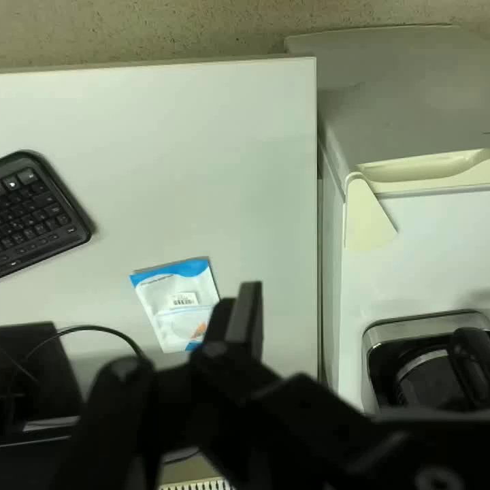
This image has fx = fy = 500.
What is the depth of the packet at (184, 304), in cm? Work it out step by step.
True span ≈ 13.9 cm
Opposite edges: (146, 315), (219, 294)
Span in pixels = √((219 - 146)² + (315 - 294)²) = 76 px
Depth = focal length · true span / span in pixels = 500 · 13.9 / 76 = 91.4 cm
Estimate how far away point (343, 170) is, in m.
0.682
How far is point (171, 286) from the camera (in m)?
0.888
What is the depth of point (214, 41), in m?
1.324
